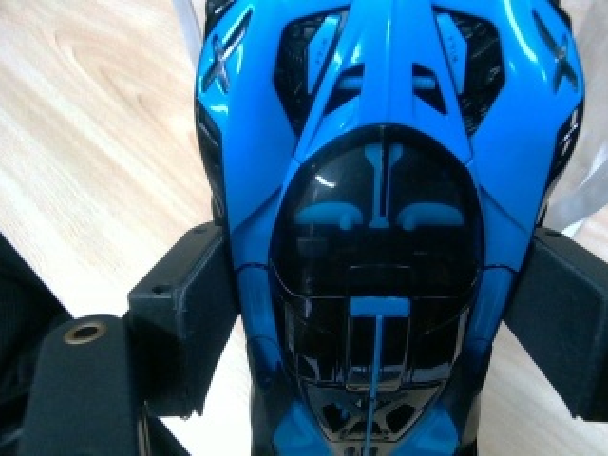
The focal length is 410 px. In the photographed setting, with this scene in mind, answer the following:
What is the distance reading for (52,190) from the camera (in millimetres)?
281

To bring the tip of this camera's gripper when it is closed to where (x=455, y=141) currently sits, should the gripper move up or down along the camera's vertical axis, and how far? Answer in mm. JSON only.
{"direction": "up", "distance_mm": 21}

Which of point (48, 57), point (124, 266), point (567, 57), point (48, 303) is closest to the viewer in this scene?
point (567, 57)

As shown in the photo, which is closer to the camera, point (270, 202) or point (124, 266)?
point (270, 202)

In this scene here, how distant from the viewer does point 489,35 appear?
0.208 feet

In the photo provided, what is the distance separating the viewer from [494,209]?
72mm

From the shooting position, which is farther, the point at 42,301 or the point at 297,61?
the point at 42,301

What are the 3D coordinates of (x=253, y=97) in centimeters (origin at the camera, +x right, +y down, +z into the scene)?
(-0.8, -2.2, 6.9)

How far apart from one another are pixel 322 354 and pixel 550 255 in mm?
47

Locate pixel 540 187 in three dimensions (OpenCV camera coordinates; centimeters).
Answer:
(4.1, -0.7, 7.0)

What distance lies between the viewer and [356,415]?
0.287 feet

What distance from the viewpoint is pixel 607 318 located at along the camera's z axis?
6.2 cm

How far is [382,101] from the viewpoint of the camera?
6.5 centimetres

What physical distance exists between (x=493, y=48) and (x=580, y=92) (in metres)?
0.017

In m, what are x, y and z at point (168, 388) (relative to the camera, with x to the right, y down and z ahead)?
(-0.023, 0.027, 0.071)

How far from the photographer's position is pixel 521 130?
66 millimetres

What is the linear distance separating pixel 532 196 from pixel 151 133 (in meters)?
0.271

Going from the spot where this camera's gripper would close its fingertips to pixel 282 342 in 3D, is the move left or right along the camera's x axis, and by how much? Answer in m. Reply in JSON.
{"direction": "left", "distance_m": 0.020}

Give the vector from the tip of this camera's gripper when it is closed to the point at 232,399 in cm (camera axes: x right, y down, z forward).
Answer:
(-5.0, 7.9, 9.5)

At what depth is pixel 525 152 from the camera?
2.66 inches

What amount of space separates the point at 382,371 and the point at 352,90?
53 millimetres

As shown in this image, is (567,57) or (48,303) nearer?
(567,57)

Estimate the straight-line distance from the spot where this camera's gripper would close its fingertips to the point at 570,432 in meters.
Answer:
0.151

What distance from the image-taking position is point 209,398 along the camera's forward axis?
0.684ft

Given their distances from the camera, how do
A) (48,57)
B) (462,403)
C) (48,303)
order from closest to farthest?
(462,403) < (48,303) < (48,57)

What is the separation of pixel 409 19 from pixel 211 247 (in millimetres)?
52

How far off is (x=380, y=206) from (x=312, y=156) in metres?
0.014
